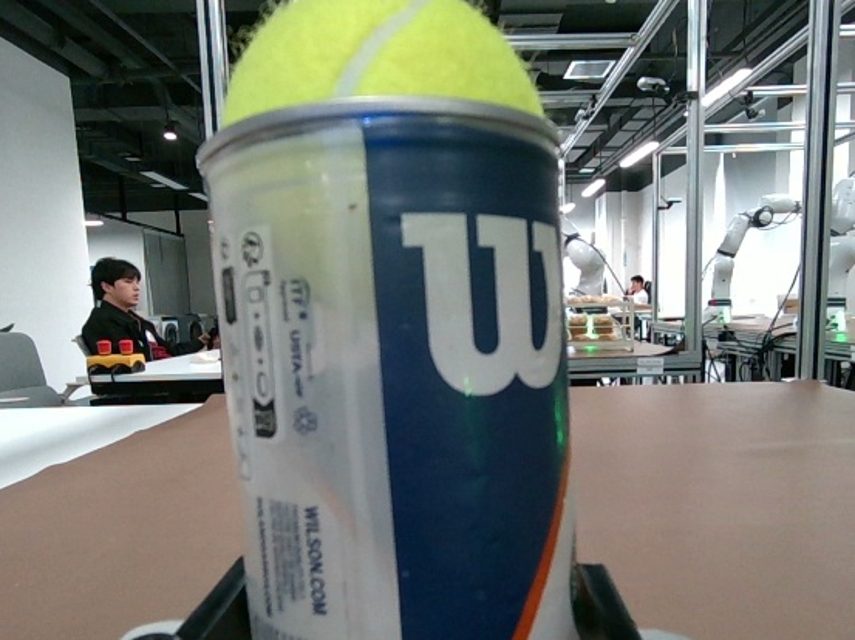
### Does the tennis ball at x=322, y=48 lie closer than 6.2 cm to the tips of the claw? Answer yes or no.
no

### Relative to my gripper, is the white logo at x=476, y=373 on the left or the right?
Right, that's it.

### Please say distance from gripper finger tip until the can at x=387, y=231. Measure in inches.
About 4.4 in.

